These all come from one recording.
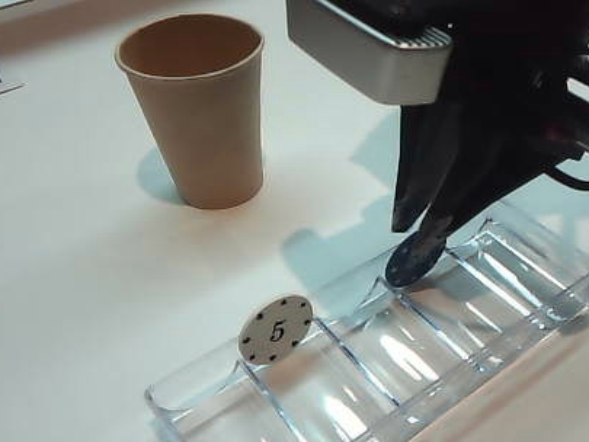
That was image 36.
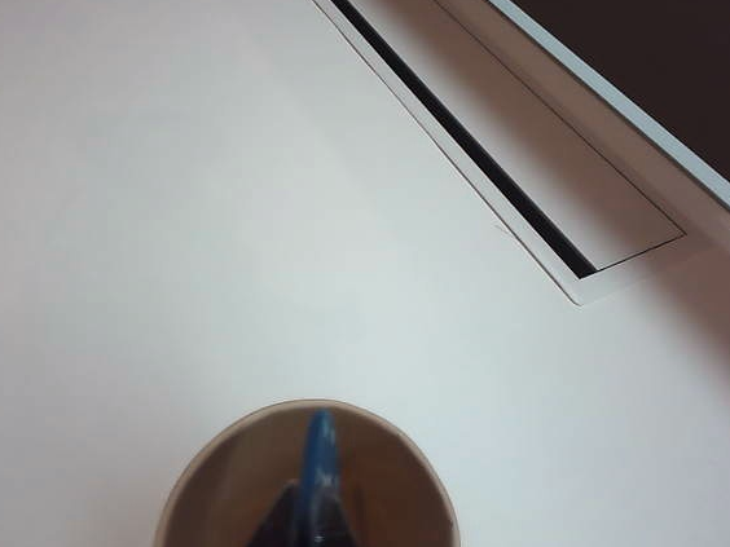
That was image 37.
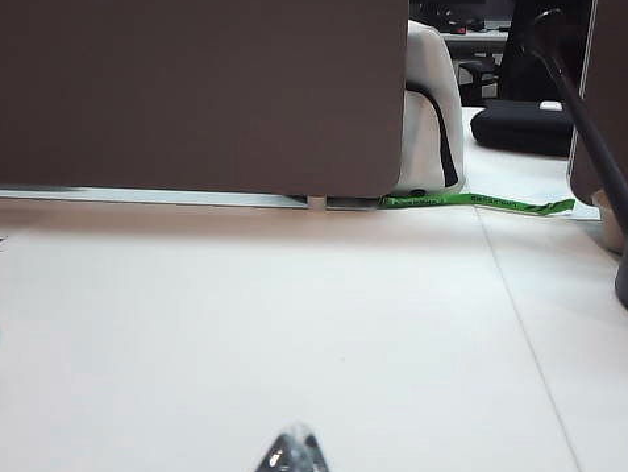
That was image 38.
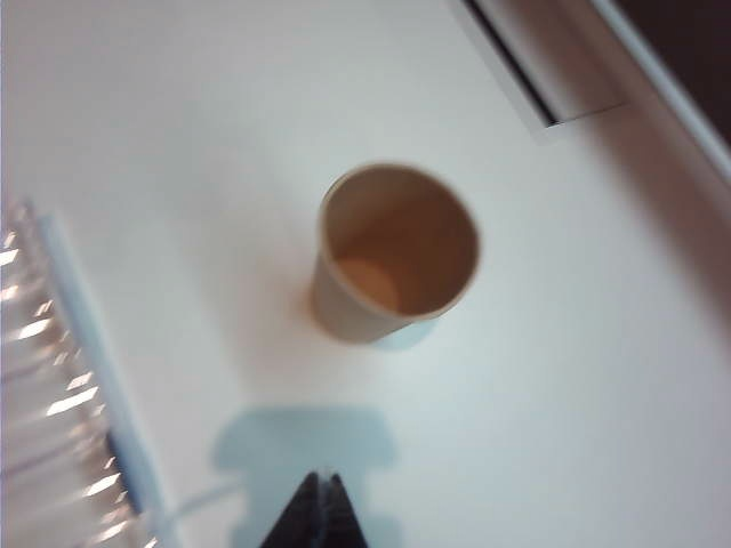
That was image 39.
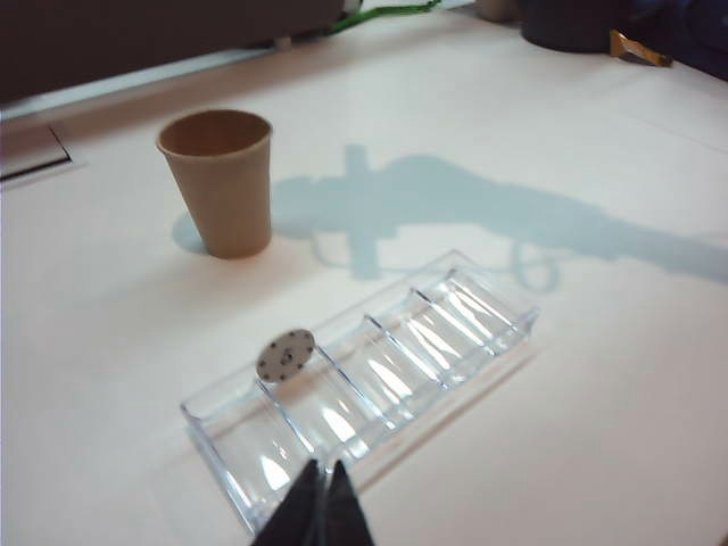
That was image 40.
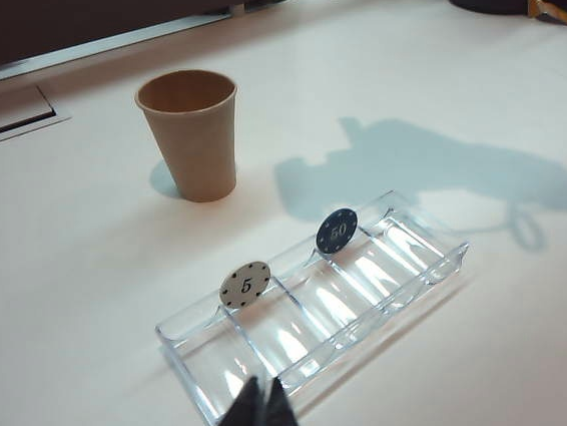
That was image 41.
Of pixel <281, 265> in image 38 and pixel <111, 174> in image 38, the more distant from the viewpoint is pixel <111, 174> in image 38.
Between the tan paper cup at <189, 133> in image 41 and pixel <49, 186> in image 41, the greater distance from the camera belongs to pixel <49, 186> in image 41.
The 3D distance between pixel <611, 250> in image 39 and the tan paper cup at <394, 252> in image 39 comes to 0.176 m.
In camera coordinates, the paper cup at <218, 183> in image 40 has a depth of 0.337 m.
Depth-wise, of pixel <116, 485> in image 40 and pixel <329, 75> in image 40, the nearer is pixel <116, 485> in image 40.
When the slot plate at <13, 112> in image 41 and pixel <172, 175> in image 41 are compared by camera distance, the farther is the slot plate at <13, 112> in image 41.
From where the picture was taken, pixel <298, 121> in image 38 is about 0.684 m away.
